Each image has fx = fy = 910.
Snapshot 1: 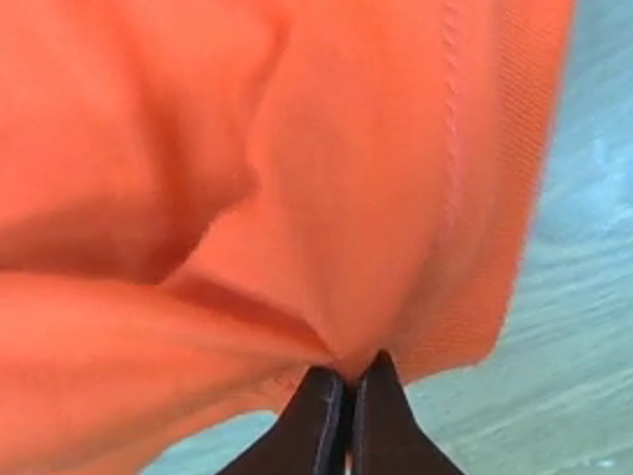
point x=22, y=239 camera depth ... 23 centimetres
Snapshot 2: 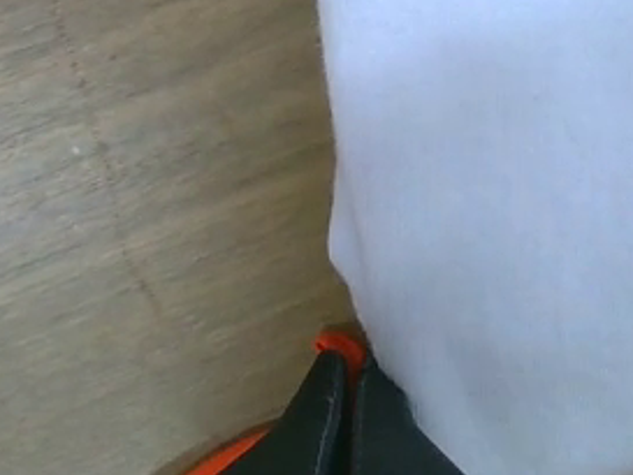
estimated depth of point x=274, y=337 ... 15 centimetres
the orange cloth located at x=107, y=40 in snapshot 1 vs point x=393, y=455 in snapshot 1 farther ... The orange cloth located at x=107, y=40 in snapshot 1
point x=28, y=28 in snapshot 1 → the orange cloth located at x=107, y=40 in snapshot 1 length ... 2 centimetres
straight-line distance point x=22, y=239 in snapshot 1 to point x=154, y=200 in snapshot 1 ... 4 centimetres
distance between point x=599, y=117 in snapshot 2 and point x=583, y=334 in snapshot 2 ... 3 centimetres
